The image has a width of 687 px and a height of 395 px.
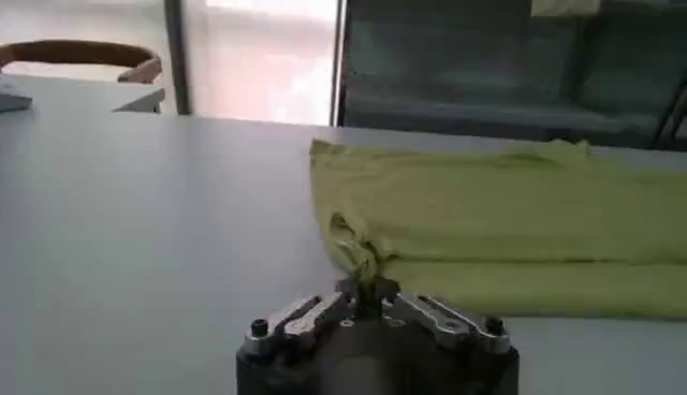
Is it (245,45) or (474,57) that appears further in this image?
(245,45)

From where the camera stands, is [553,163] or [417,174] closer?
[417,174]

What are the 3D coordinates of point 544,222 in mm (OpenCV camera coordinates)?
(179, 19, 315)

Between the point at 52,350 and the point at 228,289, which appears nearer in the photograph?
the point at 52,350

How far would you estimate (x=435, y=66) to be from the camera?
1355 mm

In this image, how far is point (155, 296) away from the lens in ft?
0.667

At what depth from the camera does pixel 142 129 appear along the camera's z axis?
459 mm

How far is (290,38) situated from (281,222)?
1.398 meters

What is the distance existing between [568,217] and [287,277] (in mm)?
267

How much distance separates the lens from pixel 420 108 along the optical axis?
1044 mm

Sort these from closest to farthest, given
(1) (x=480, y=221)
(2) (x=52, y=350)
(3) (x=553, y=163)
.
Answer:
(2) (x=52, y=350) → (1) (x=480, y=221) → (3) (x=553, y=163)

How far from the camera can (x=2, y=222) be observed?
25.6 centimetres

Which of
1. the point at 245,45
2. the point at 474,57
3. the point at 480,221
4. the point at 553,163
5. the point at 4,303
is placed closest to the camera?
the point at 4,303

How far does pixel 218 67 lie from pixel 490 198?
58.95 inches

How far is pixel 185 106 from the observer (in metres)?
1.610

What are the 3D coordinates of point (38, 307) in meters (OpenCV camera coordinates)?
(-0.166, 0.057, 0.190)

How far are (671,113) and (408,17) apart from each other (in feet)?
2.806

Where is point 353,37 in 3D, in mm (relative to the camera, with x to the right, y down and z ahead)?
(33, -606, 1298)

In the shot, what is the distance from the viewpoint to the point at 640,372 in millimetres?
182

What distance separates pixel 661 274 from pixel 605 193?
149mm

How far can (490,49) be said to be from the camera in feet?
4.384

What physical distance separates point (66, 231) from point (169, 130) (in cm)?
24.3

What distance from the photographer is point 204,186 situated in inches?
12.98
